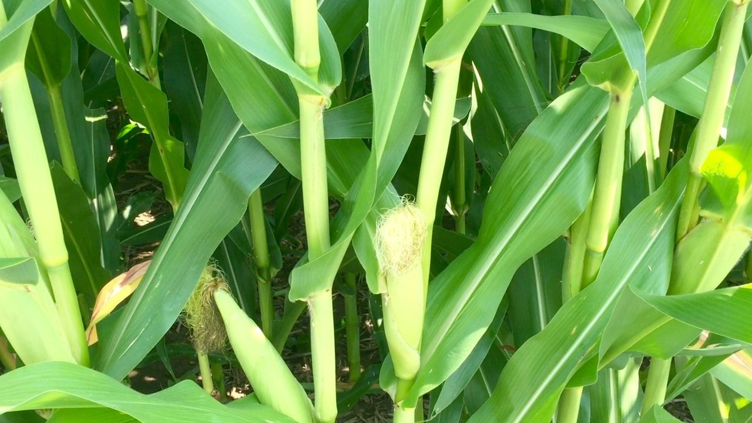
From the image, estimate how long the green husk at <403, 284> really is. In meters, please. Tell me briefly.
0.22m.

How wide is the corn leaf at <513, 229> where the fingers would close on it, in meters? Tell me briefly.
Looks like 0.09m.

What width must the gripper clear to close on the green corn stalk at <54, 90>, in meters? Tell me briefly.
Looks like 0.02m.

